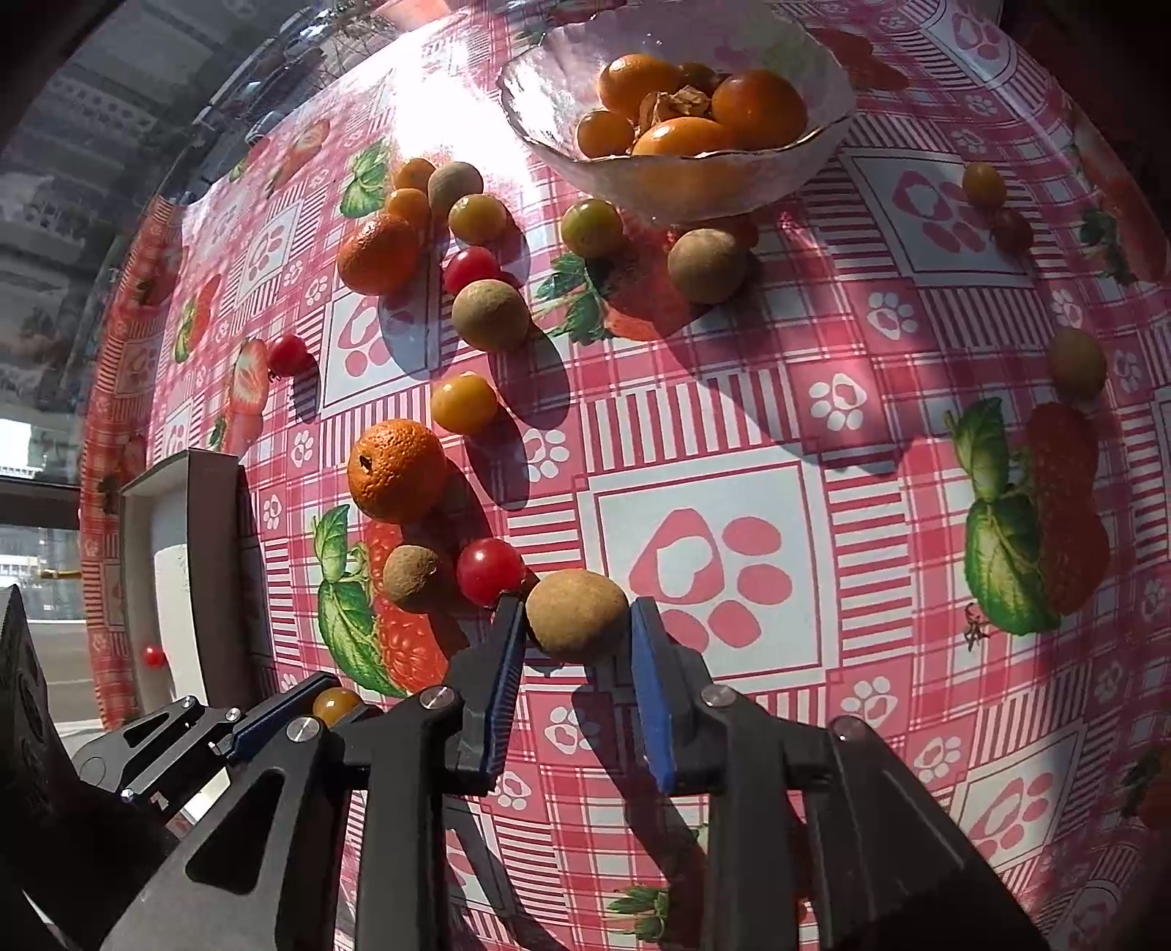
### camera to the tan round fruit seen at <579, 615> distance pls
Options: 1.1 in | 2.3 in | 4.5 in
4.5 in

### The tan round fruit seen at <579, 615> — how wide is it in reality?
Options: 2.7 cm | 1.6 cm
2.7 cm

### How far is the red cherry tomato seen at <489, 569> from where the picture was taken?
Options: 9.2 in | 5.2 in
5.2 in

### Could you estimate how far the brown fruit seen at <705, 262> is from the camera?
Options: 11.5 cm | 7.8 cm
11.5 cm

